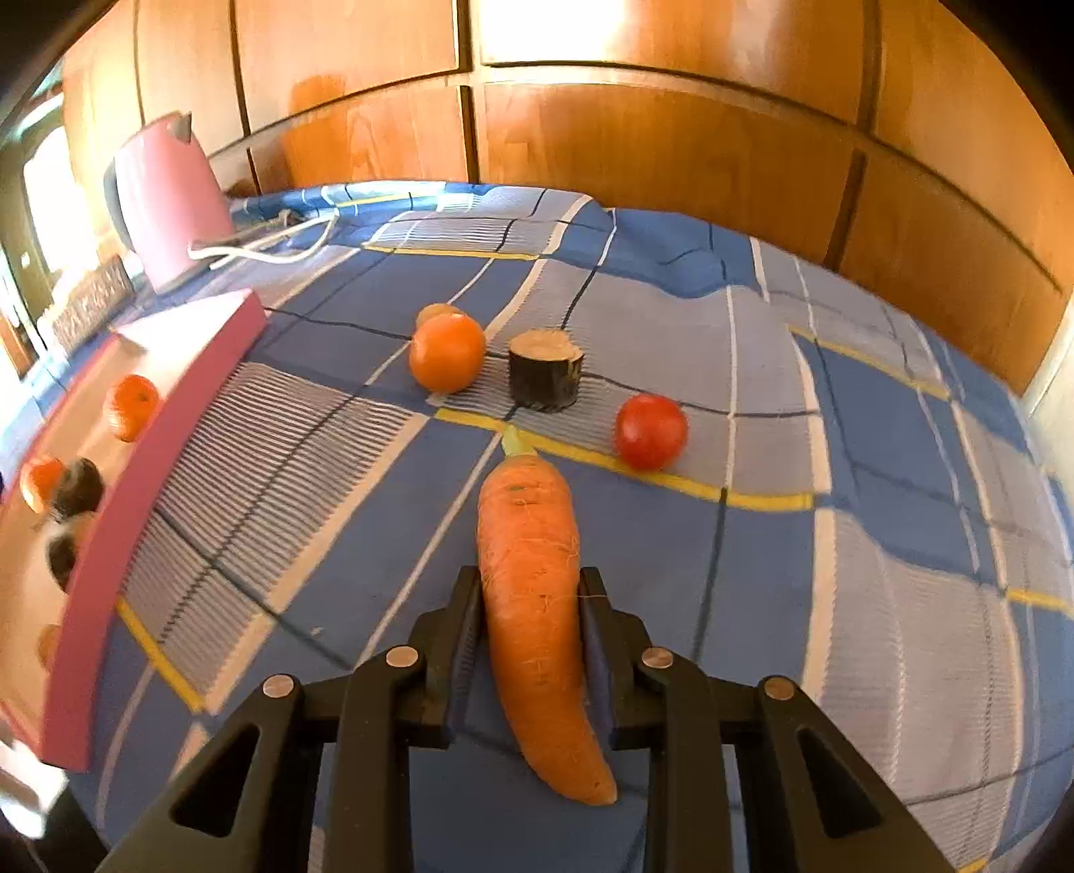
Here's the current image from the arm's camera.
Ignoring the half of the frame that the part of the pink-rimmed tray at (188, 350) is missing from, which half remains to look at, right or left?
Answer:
Left
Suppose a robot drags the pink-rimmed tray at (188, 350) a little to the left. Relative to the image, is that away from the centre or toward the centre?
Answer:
Away from the centre
